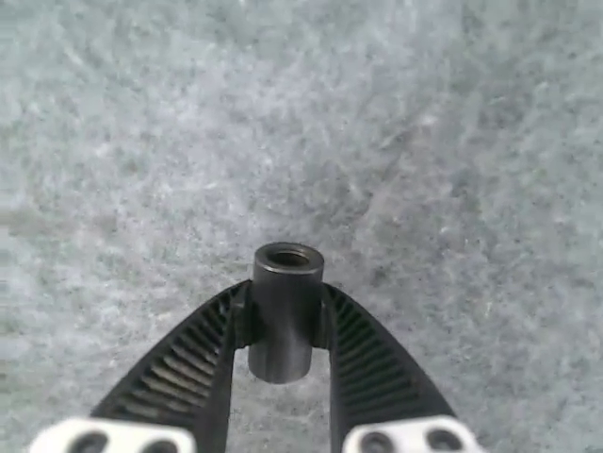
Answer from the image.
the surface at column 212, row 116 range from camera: 130 mm
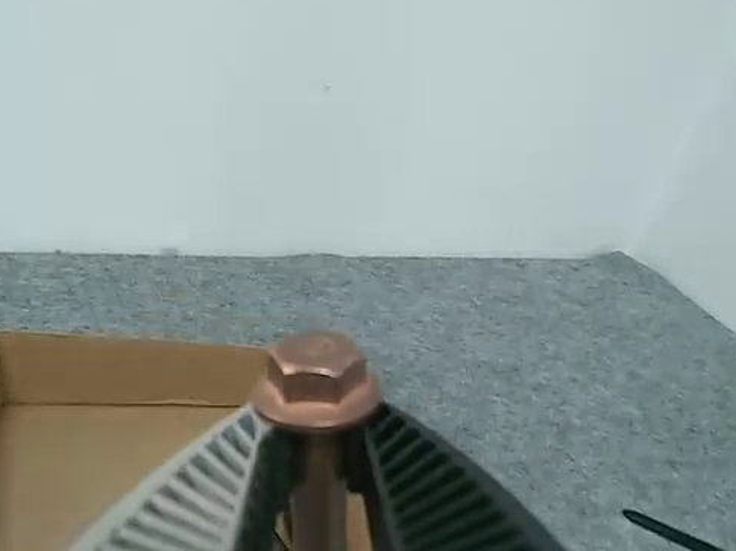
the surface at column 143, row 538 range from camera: 85 mm
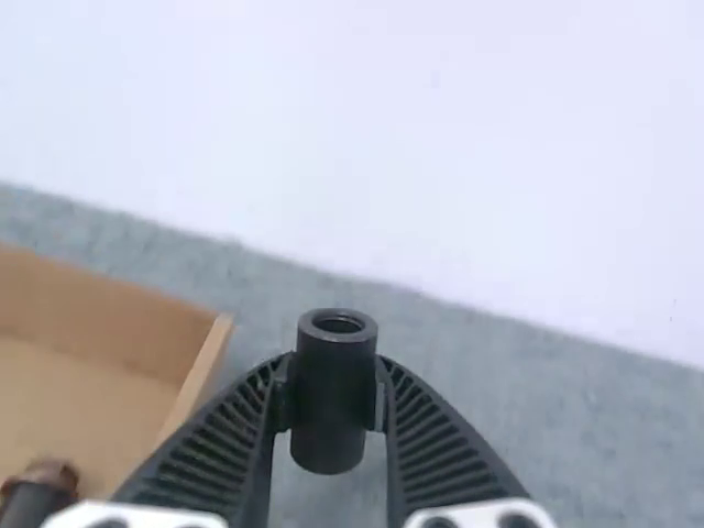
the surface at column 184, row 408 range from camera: 152 mm
